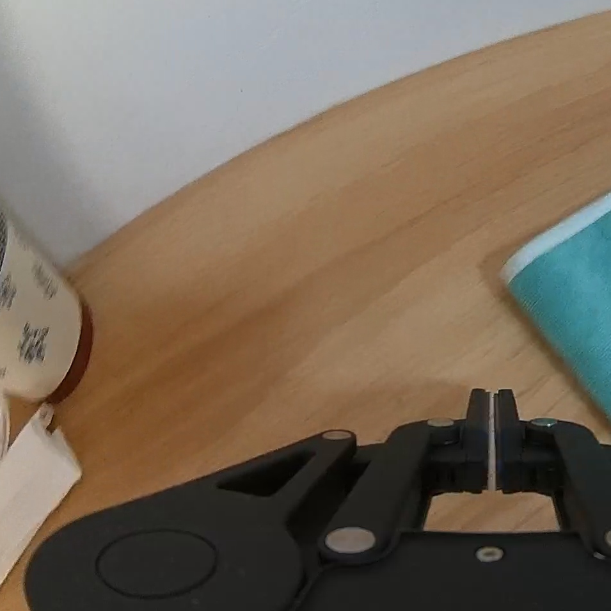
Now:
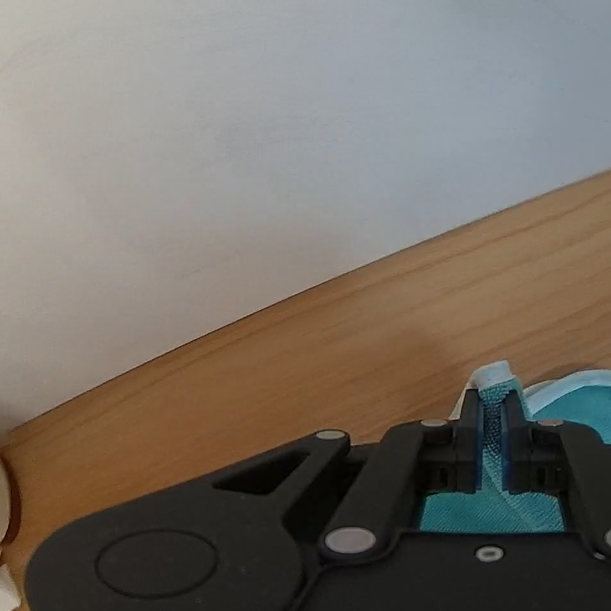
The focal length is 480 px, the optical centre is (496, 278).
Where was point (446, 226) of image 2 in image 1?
[546, 22]
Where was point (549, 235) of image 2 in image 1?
out of view
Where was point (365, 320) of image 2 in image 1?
[503, 78]
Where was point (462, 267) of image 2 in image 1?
[565, 48]
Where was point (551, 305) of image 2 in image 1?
out of view
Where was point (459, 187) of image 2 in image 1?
out of view
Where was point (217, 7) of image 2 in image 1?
out of view
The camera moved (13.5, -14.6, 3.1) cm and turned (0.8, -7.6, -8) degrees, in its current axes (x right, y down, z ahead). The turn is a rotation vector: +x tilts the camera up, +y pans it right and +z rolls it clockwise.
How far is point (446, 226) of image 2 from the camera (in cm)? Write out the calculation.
Match in image 1: (546, 22)
Lens distortion: too large to triangulate
Depth ≈ 28.3 cm
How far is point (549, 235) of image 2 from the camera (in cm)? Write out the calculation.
Match in image 1: out of view, so can't triangulate
Depth ≈ 29.4 cm
